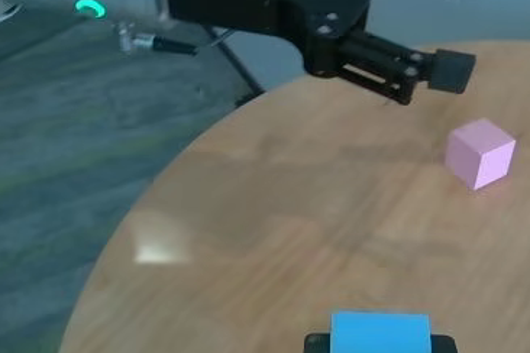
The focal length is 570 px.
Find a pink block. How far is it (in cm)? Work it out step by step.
Location: (478, 154)
Edges: (455, 130), (505, 174)
Apparent size = sqrt((505 - 455)^2 + (174 - 130)^2) = 67 px
Real size ≈ 4.6 cm
Distance = focal length * real size / apparent size = 570 * 4.6 / 67 = 39.1 cm
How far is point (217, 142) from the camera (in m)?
0.413
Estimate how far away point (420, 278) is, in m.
0.325
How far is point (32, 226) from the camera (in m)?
1.382
